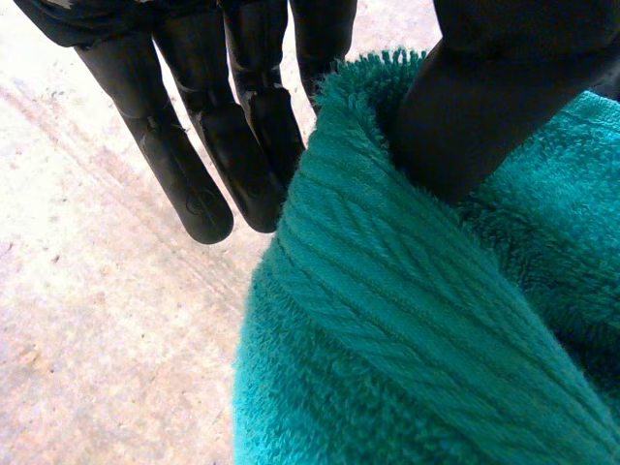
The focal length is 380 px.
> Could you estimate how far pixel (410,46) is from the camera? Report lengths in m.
0.94 m or so.
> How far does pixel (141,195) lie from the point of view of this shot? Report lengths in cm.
Somewhere near 63 cm.
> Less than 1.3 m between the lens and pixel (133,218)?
Yes
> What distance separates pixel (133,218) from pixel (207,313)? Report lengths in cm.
Somewhere around 20 cm.
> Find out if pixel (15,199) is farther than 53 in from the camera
No
